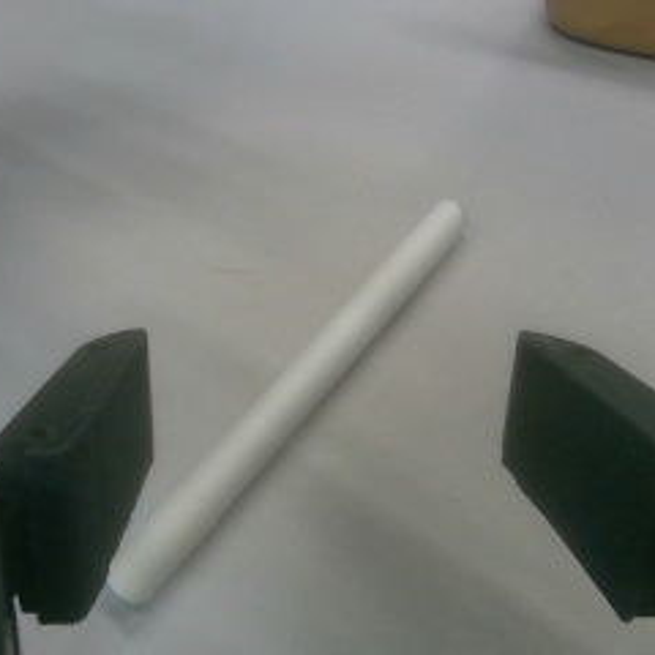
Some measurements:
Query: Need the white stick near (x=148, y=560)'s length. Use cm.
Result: 14.0
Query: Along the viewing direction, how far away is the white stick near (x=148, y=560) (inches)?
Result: 5.1
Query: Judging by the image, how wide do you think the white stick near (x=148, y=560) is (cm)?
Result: 1.1
